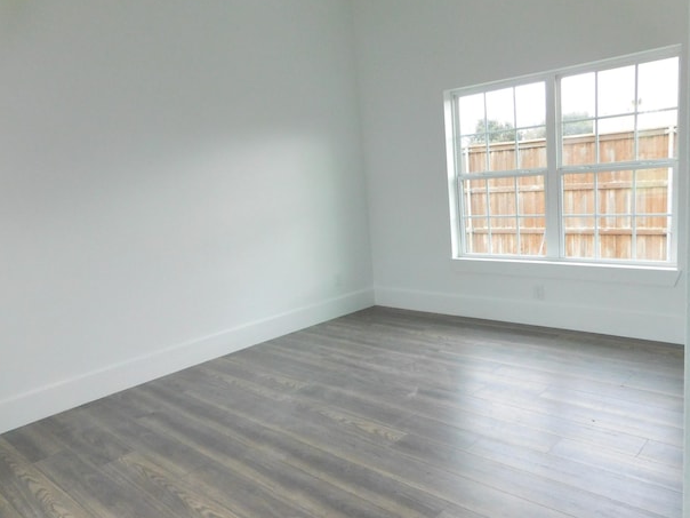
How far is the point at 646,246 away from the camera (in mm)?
3879

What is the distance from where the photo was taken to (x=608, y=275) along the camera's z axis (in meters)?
3.94

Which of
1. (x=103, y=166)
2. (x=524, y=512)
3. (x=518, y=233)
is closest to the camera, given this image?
(x=524, y=512)

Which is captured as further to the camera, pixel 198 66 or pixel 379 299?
pixel 379 299

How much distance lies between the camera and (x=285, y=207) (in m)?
4.72

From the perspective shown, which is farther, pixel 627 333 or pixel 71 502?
pixel 627 333

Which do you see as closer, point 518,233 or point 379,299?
point 518,233

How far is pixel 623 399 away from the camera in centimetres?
290

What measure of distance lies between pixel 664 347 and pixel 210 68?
3.99 metres

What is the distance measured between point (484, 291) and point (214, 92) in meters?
2.89

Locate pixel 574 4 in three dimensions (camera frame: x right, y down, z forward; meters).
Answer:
(1.68, -1.87, 3.79)

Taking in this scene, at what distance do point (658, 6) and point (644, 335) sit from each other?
2.29 metres

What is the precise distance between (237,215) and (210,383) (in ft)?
4.68

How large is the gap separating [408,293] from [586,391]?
7.85 ft

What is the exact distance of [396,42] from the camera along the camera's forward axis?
4881 millimetres

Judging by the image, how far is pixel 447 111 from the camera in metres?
4.72

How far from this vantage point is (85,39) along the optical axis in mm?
3422

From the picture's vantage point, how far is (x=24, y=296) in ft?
10.6

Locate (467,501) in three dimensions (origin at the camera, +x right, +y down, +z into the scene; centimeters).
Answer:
(50, 99, 211)

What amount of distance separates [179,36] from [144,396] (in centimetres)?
266

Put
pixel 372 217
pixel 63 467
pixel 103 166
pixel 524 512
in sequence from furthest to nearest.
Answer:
1. pixel 372 217
2. pixel 103 166
3. pixel 63 467
4. pixel 524 512

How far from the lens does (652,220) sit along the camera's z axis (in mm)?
3821

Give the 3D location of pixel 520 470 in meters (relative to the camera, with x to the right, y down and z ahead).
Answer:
(0.78, 0.94, 2.29)
